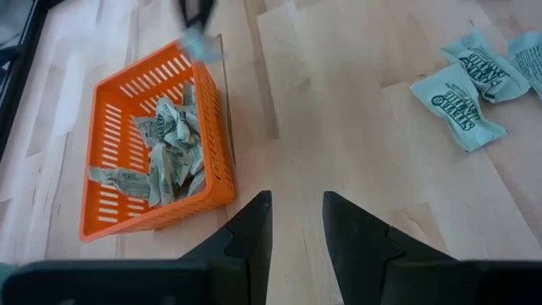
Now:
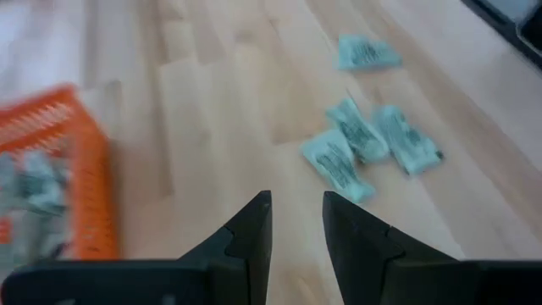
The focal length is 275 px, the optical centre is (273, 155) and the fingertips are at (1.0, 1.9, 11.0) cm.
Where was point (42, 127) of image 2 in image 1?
[165, 80]
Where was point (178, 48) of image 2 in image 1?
out of view
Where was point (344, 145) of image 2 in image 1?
[466, 83]
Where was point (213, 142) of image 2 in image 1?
[315, 88]
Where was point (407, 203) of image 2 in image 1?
out of view
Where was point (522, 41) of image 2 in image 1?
out of view
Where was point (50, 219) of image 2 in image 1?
[181, 154]
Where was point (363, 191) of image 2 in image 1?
[491, 133]
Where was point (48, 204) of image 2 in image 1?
[178, 142]
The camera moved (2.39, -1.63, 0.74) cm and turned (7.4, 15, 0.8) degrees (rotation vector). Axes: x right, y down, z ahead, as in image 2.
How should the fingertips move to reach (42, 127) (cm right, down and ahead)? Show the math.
Match in image 1: (165, 80)
Lens distortion: small, but there's too little parallax to triangulate reliably
Depth by eye ≈ 22.6 cm
Right of the camera ≈ -19.2 cm
Down from the camera ≈ -2.3 cm
Offset = (right, down, depth) - fingertips = (-19.2, -2.3, 22.6) - (1.0, 1.9, 11.0) = (-20.2, -4.2, 11.6) cm
Would the fingertips close on that exact spot? no
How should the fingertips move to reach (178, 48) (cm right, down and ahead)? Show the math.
Match in image 1: out of view, so can't triangulate
Depth by eye ≈ 29.9 cm
Right of the camera = (x - centre x) · depth / focal length = (178 - 273) · 29.9 / 275 = -10.3 cm
Down from the camera = (y - centre y) · depth / focal length = (48 - 155) · 29.9 / 275 = -11.6 cm
Offset = (right, down, depth) - fingertips = (-10.3, -11.6, 29.9) - (1.0, 1.9, 11.0) = (-11.3, -13.5, 18.9) cm
Would the fingertips close on that exact spot? no
